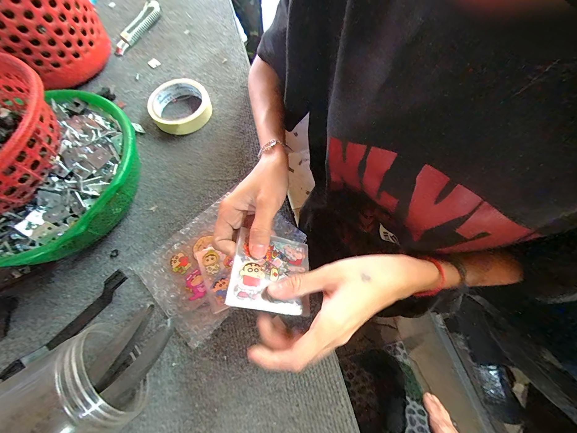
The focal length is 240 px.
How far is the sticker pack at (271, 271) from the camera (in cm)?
23.3
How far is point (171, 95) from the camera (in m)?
0.374
